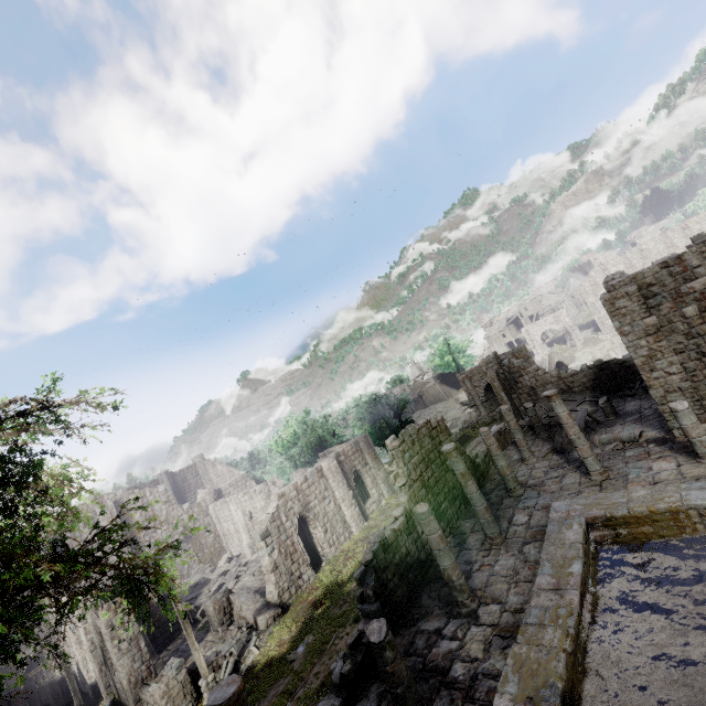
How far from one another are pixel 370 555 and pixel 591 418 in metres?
15.3

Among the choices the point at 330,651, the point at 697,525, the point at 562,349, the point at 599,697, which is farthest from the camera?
the point at 562,349

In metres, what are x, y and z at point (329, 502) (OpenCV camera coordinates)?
(-1.79, 11.26, 26.59)

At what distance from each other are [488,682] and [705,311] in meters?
14.9

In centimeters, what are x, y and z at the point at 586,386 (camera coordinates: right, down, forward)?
(1638, 236, 2478)

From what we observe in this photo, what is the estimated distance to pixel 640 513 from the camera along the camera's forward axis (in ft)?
36.2

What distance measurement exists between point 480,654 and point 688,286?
48.7 feet

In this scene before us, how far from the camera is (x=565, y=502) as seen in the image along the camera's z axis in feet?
43.6

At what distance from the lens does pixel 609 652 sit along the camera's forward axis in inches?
316

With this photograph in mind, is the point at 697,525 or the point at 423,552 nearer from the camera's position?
the point at 697,525

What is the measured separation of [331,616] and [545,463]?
1333 centimetres

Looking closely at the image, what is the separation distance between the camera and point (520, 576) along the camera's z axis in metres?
11.4

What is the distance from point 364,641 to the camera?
1098 cm

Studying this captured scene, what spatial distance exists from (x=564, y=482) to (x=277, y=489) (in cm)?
3178

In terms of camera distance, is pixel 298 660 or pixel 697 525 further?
pixel 298 660

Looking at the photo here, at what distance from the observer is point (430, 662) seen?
9.79 m

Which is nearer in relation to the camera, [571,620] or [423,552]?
[571,620]

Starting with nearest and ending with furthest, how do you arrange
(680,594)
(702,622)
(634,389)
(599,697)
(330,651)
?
(599,697) → (702,622) → (680,594) → (330,651) → (634,389)

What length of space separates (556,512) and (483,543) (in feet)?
9.93

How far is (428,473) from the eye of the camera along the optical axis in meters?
16.6

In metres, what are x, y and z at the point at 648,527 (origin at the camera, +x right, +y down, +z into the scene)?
(9.20, 5.45, 11.01)

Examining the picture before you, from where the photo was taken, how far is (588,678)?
25.3 ft

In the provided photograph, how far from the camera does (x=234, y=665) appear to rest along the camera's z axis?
57.5ft
